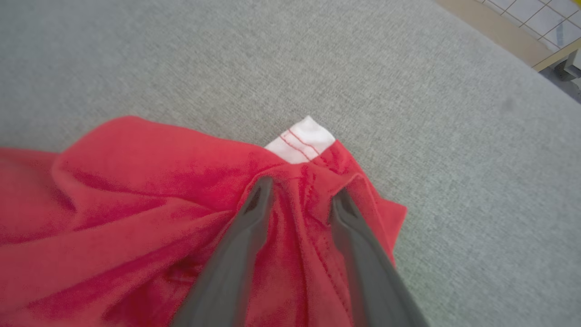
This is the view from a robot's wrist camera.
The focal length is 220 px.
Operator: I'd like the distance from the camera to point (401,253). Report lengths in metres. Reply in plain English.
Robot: About 0.105 m.
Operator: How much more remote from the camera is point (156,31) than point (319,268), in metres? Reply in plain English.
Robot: About 0.030 m further away.
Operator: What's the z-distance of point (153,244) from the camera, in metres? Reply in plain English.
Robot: It's about 0.094 m away.
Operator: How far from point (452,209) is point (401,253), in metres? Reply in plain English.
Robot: The distance is about 0.035 m.
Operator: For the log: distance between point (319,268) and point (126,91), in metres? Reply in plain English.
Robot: Approximately 0.136 m.
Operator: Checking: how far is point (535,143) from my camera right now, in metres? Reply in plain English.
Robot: It's roughly 0.123 m from the lens.
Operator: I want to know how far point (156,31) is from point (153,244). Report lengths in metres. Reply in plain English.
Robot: 0.120 m
